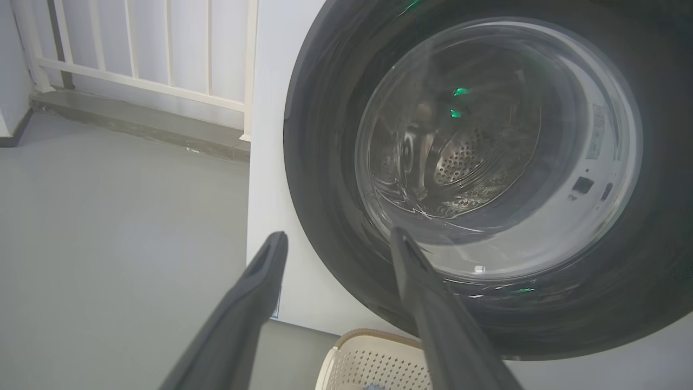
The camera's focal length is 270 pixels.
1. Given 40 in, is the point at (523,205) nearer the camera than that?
Yes.
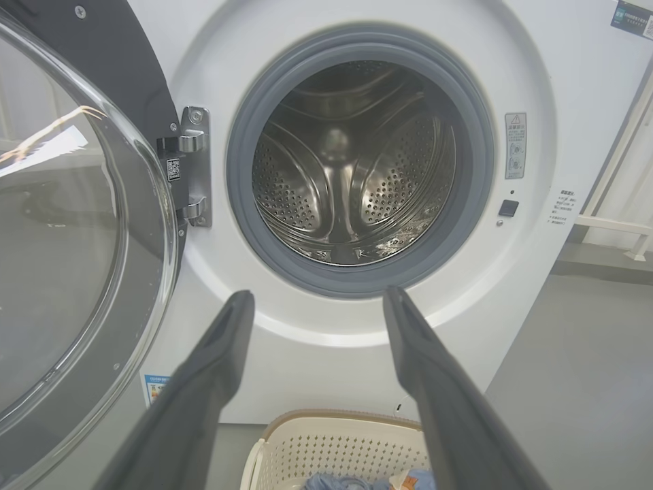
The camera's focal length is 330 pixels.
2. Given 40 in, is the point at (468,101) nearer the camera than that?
Yes.
